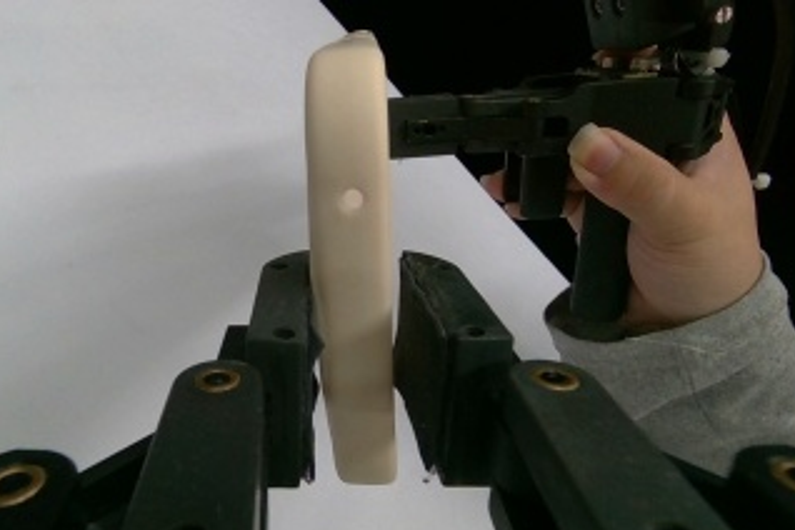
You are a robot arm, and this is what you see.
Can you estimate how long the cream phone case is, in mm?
In the real world, the longest dimension of the cream phone case is about 79 mm.
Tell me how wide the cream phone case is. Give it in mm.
From the image, the width of the cream phone case is estimated at 14 mm.
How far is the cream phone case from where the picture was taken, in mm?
The distance from the camera to the cream phone case is 84 mm.
